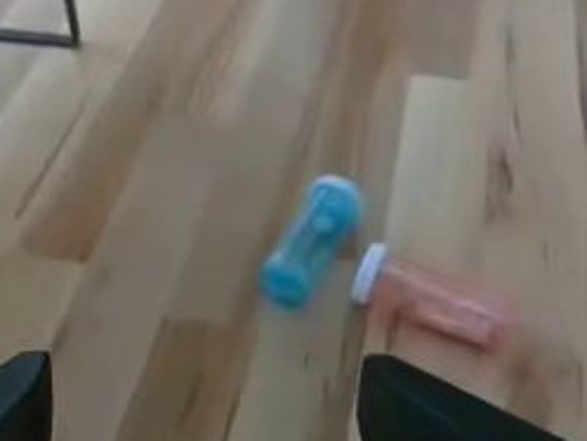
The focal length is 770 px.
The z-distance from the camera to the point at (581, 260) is 36.6 centimetres.
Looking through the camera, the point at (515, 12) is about 49.9 centimetres away.
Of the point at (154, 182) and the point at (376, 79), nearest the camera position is the point at (154, 182).
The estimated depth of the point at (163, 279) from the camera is 34.9 centimetres.
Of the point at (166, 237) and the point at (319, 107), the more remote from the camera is the point at (319, 107).
